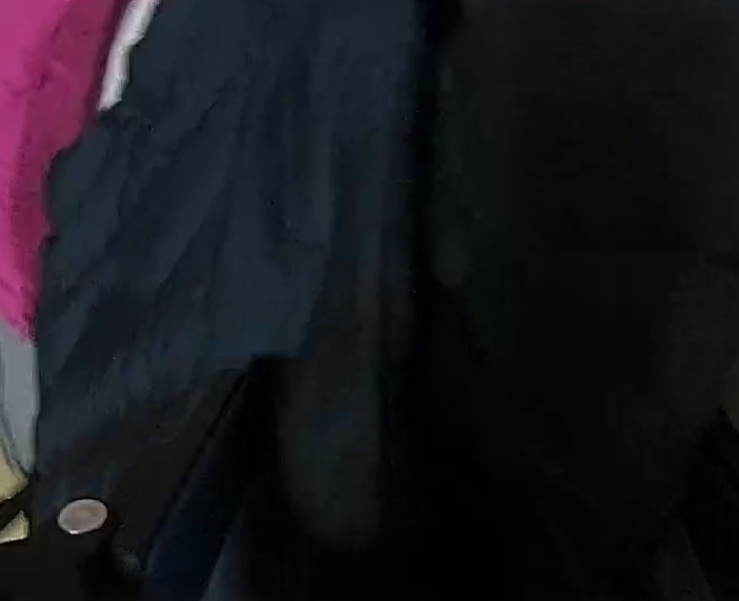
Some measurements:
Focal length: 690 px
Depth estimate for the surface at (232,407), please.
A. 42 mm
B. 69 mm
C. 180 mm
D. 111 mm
D
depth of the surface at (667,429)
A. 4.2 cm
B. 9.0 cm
B
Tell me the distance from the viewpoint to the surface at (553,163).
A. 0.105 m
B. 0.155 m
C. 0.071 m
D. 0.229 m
A
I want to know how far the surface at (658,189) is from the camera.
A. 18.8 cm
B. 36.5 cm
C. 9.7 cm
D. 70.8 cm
C
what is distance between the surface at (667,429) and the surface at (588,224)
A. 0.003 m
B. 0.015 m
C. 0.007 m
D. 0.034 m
D
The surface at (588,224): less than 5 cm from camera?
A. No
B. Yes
A
